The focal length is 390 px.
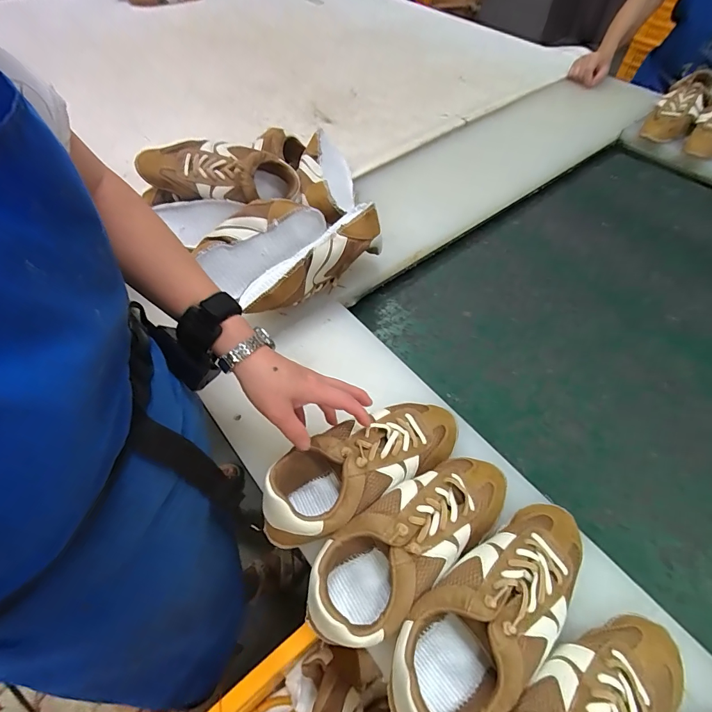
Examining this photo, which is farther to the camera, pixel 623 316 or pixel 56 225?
pixel 623 316

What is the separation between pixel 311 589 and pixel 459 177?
838mm

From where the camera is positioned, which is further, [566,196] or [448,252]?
[566,196]

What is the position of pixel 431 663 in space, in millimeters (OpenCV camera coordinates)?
(67, 273, 350)

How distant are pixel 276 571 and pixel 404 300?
798 millimetres

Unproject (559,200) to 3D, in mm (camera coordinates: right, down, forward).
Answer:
(423, -322, 819)

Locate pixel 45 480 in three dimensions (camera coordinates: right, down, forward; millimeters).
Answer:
(-146, 58, 185)

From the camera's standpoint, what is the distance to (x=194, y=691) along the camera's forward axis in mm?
561

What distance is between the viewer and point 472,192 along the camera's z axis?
2.873ft

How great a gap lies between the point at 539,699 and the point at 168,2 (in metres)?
1.987

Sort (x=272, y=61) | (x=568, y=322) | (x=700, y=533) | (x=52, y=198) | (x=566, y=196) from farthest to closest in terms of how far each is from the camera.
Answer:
(x=272, y=61), (x=566, y=196), (x=568, y=322), (x=700, y=533), (x=52, y=198)

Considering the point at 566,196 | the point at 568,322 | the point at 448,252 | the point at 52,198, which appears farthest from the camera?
the point at 566,196

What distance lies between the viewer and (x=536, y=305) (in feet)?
2.196

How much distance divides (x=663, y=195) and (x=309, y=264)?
0.811m

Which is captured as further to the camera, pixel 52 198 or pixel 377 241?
pixel 377 241

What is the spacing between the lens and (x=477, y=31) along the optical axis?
1.246 meters

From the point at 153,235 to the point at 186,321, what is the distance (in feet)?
0.256

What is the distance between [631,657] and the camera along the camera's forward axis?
0.329 m

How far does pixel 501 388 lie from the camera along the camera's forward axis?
58.1 centimetres

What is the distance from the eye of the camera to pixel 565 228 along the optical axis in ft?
2.545

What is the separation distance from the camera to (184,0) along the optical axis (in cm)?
136.0

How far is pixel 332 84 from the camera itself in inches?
39.93

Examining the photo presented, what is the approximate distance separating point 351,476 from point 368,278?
13.36 inches
